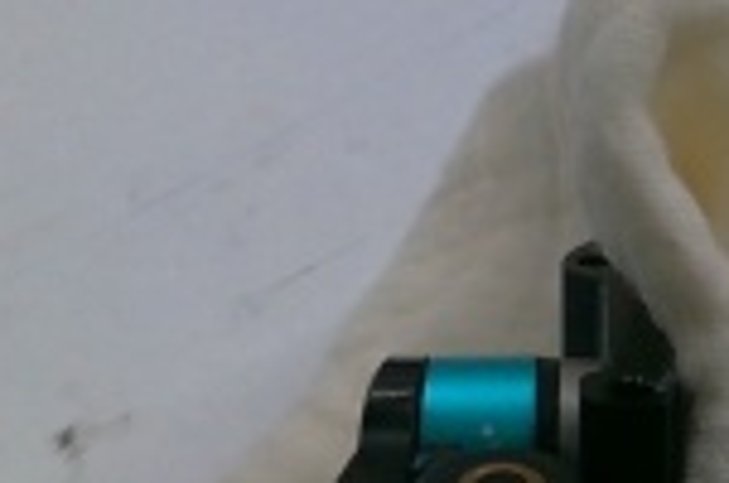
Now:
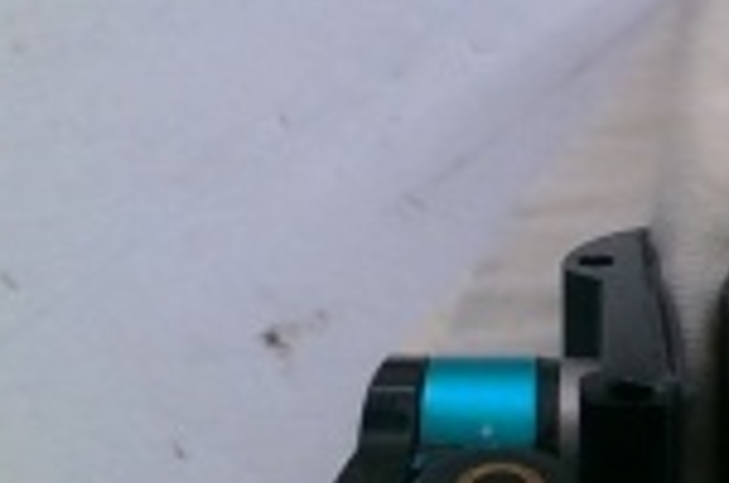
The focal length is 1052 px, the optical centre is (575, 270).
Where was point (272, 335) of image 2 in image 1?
[68, 436]
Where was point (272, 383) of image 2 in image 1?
out of view
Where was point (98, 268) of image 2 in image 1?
out of view
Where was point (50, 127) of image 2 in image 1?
out of view
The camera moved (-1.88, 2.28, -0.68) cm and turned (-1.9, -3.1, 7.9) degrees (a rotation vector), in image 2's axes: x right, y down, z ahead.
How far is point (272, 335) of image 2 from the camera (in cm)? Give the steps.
In image 1: (68, 436)
Lens distortion: small
Without the rotation = (68, 436) rotated by (1.9, 3.1, -7.9) degrees = (163, 459)
Disparity in y = 459 − 335 = 124 px
Pixels from centre = 459 − 270 = 189 px
Depth = (focal length × move down − pixels from centre × move ahead) ÷ disparity = (1052 × 2.28 − 189 × (-0.68)) ÷ 124 = (2398.56 − (-128.52)) ÷ 124 = 2527.08 ÷ 124 = 20.4 cm
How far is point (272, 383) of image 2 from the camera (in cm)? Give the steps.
In image 1: out of view, so can't triangulate
Depth by eye ≈ 19.5 cm
